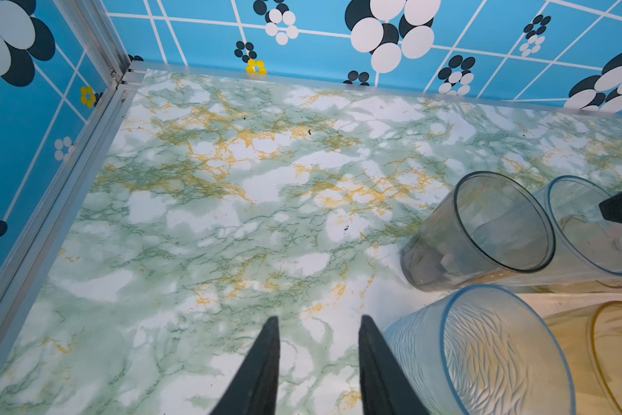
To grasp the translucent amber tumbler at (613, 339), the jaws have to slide right.
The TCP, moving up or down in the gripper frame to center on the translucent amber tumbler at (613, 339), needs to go 11.0 centimeters down.
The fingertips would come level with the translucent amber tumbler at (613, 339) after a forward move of 6.6 centimeters.
